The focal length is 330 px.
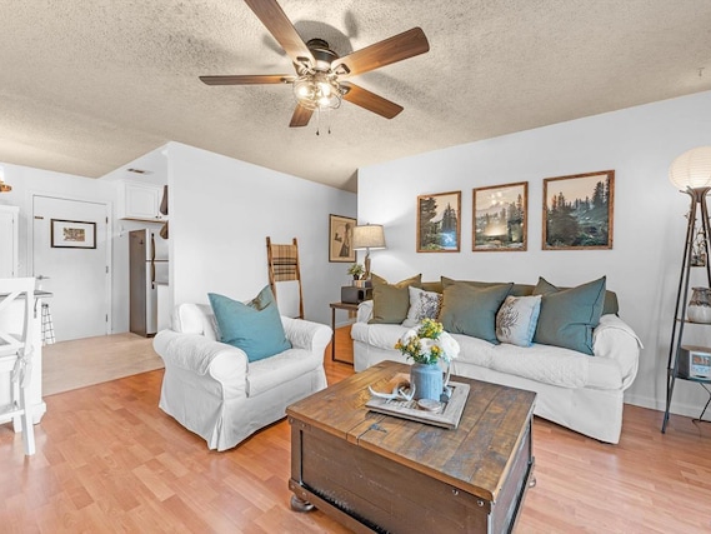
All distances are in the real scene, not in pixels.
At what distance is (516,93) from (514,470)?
245cm

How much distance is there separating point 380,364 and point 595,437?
1.44 m

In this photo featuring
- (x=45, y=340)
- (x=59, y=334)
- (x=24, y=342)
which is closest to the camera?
(x=24, y=342)

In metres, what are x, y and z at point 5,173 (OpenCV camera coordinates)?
(-4.48, -1.20, 4.21)

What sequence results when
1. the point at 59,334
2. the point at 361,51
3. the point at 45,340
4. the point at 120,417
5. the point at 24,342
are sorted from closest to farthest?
1. the point at 361,51
2. the point at 24,342
3. the point at 120,417
4. the point at 45,340
5. the point at 59,334

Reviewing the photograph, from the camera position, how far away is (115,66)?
2.12 meters

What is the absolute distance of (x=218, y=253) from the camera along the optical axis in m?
3.84

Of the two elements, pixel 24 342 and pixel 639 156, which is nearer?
pixel 24 342

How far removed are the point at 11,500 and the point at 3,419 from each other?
647mm

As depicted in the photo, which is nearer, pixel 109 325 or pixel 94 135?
pixel 94 135

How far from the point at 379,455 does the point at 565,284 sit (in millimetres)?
2581

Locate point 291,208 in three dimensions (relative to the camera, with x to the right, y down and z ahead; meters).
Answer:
(-0.93, -0.85, 4.80)

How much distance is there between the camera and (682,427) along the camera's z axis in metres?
2.29

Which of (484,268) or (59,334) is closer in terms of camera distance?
(484,268)

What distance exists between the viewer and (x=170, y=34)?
182cm

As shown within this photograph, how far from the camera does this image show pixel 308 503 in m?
1.48

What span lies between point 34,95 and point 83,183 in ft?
9.46

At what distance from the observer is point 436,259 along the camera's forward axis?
379 centimetres

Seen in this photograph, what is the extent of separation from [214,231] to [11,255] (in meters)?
2.60

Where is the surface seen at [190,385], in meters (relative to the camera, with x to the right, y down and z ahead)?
(-1.09, 0.78, 2.16)

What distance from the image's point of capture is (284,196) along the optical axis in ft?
15.4

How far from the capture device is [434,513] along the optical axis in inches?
44.1

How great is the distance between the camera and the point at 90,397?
8.96 feet
